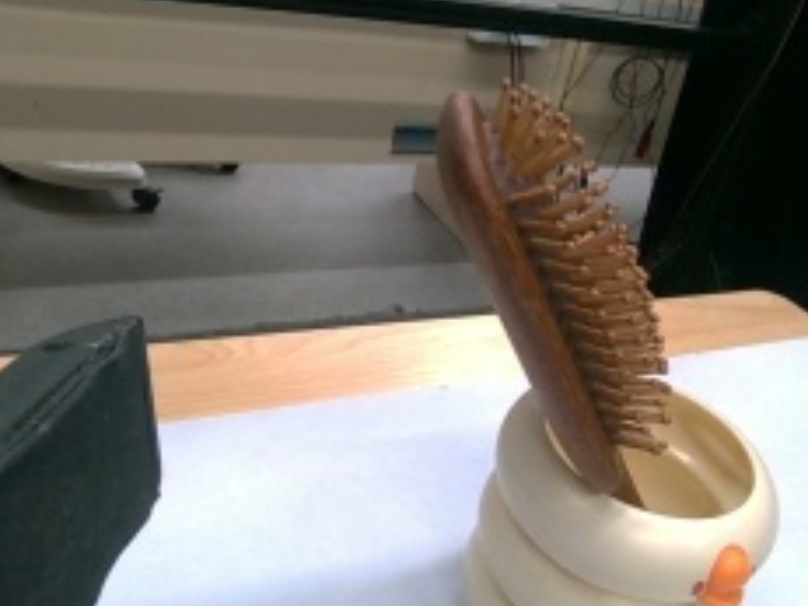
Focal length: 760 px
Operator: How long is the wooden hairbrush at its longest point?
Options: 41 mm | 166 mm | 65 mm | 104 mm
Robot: 104 mm
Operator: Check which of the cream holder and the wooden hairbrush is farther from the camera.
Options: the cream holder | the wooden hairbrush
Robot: the cream holder
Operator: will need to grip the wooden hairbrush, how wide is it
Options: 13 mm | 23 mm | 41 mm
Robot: 41 mm
